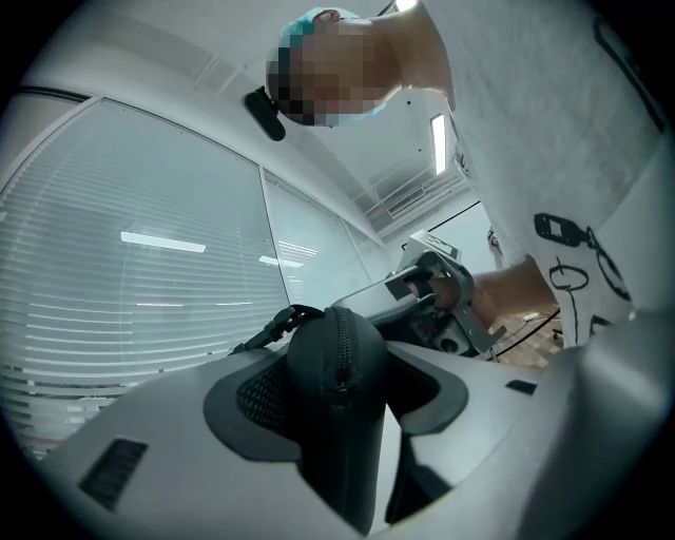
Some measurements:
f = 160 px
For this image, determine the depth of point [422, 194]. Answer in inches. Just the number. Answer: 116.0
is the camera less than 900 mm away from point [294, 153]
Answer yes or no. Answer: no
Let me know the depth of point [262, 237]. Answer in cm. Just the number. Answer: 67.8
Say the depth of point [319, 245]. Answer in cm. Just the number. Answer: 110.6
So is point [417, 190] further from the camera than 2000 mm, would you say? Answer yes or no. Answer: yes
